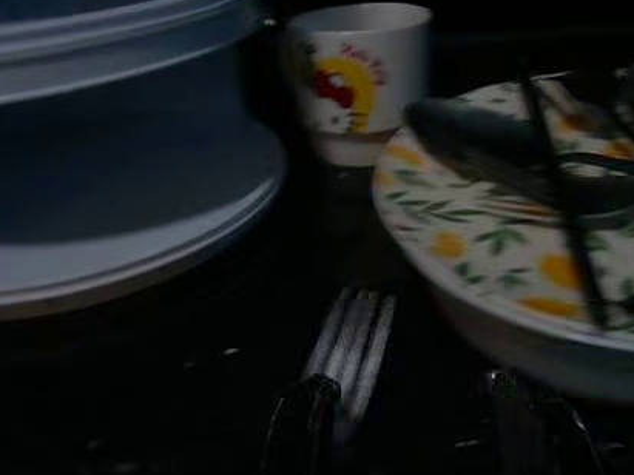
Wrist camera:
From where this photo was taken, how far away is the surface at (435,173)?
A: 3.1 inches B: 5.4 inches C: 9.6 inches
C
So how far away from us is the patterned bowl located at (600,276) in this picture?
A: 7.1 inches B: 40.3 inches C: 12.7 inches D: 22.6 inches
A
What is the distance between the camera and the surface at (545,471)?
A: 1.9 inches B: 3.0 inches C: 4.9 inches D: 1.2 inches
B
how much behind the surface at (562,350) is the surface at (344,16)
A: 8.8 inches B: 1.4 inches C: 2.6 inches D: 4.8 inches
A
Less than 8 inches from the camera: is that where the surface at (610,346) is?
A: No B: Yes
B
